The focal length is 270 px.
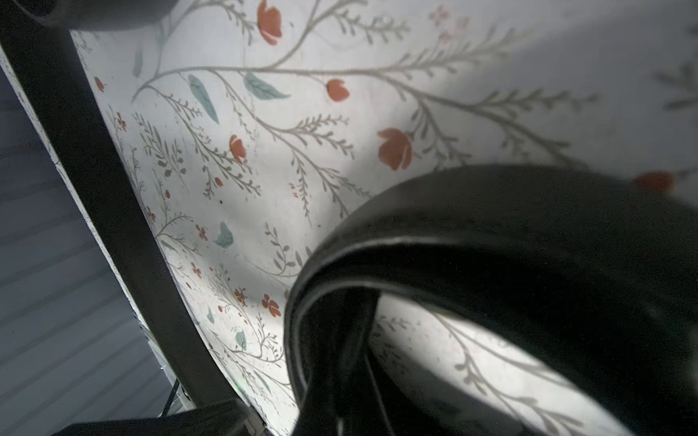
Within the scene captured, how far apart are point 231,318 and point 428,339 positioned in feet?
0.568

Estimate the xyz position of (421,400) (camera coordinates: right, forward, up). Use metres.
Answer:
(0.032, 0.121, -0.075)

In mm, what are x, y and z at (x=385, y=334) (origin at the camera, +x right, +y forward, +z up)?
(15, 116, -46)

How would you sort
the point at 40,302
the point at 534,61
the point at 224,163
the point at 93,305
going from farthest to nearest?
the point at 93,305 > the point at 40,302 > the point at 224,163 > the point at 534,61

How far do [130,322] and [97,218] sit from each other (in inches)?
18.51

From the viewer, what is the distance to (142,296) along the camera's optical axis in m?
0.247

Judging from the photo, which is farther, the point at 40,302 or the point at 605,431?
the point at 40,302

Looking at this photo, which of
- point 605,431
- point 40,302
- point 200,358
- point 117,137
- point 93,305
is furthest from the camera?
point 93,305

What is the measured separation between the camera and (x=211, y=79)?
112mm

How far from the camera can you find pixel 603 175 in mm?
55

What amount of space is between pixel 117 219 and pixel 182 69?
170mm

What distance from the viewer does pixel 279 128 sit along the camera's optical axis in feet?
0.333

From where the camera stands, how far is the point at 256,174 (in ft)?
0.397

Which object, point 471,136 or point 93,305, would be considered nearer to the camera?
point 471,136

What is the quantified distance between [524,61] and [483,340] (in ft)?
0.249

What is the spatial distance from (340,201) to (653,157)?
3.06 inches

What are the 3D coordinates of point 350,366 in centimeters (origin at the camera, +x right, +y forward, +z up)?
(0.0, 8.3, -4.3)

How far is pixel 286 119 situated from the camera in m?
0.097

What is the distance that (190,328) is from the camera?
0.282 meters

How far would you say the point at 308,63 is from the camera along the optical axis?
8.3 cm

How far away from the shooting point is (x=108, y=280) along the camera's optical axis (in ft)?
1.640

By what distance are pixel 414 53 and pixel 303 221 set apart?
0.074 metres

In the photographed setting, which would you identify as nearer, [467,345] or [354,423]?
[354,423]
